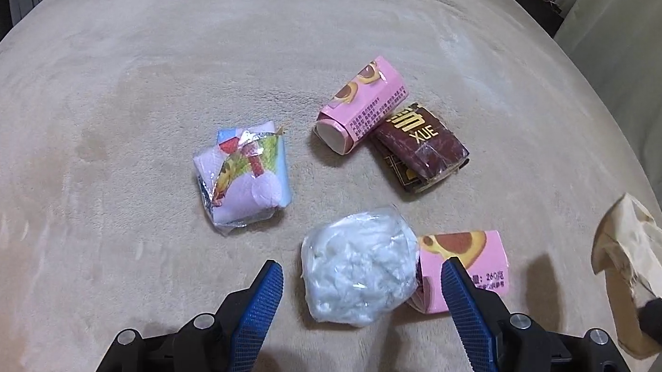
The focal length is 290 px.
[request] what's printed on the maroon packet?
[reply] gold lettering, including XUE
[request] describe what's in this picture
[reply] A gripper with two blue-padded fingers is over a beige fabric surface with a white plastic-wrapped wad and several small packets in pink, maroon and pastel colours.
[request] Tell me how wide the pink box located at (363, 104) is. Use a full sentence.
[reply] The pink box located at (363, 104) is roughly 3.1 cm across.
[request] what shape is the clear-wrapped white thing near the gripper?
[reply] It's a lumpy, roughly rounded wad.
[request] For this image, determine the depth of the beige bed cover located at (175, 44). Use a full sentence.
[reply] From where the picture was taken, the beige bed cover located at (175, 44) is about 17.3 cm away.
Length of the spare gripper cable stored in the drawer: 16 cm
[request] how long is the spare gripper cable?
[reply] The spare gripper cable is 16 cm long.
